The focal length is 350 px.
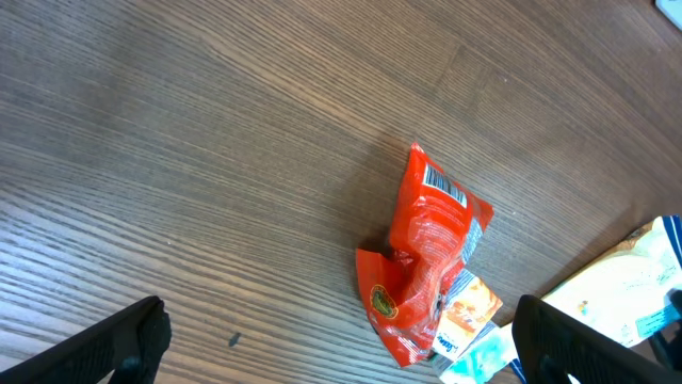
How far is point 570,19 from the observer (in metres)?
0.291

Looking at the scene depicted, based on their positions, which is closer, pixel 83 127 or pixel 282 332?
pixel 83 127

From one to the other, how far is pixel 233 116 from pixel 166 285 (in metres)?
0.128

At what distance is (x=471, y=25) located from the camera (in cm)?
26.6

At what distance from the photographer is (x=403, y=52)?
0.837 feet

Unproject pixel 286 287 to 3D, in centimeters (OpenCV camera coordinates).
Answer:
(-4.4, 7.4, 27.2)

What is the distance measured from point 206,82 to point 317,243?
0.139 m

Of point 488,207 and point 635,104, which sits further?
point 635,104

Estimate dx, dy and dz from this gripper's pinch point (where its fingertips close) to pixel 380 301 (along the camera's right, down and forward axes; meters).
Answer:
(0.029, 0.044, 0.152)

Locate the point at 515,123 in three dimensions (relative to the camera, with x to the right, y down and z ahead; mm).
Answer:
(151, -61, 300)

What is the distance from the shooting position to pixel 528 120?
302 millimetres

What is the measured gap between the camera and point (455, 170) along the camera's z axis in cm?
29.2

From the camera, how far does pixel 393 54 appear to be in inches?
9.98

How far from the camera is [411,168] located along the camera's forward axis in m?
0.252

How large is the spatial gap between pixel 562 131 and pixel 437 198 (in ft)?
0.543

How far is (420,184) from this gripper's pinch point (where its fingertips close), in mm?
165

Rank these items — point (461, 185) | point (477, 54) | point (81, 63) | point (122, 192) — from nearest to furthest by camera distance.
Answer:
point (81, 63) → point (122, 192) → point (477, 54) → point (461, 185)

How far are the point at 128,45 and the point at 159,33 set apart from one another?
0.75 inches

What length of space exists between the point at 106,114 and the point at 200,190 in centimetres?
7.1

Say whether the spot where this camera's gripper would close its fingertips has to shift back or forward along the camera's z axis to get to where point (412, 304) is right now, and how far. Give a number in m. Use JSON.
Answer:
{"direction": "forward", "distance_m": 0.142}

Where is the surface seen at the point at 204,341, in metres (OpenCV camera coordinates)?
(-0.105, 0.114, 0.263)

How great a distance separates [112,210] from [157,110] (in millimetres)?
72

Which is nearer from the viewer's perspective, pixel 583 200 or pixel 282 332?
pixel 282 332

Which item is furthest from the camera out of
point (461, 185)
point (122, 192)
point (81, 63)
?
point (461, 185)

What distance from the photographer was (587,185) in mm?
343

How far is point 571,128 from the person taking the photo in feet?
1.048

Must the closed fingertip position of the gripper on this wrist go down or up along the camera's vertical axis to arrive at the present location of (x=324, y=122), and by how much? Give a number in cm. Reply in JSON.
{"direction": "up", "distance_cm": 8.5}
